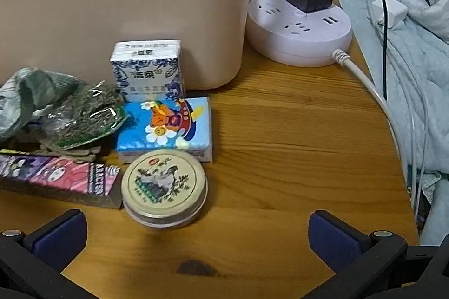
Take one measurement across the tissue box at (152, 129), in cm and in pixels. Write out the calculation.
Physical size: about 6.5 cm
Edge pixels: (119, 130), (210, 129)
Size in the image = sqrt((210 - 119)^2 + (130 - 129)^2) = 91 px
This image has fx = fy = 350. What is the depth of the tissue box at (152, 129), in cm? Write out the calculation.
Depth = focal length * physical size / size in the image = 350 * 6.5 / 91 = 25.0 cm
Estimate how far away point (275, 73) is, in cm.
32.1
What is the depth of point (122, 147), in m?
0.24
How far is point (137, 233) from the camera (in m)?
0.21
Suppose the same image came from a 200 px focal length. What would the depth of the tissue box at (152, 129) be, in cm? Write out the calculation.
Depth = focal length * physical size / size in the image = 200 * 6.5 / 91 = 14.3 cm
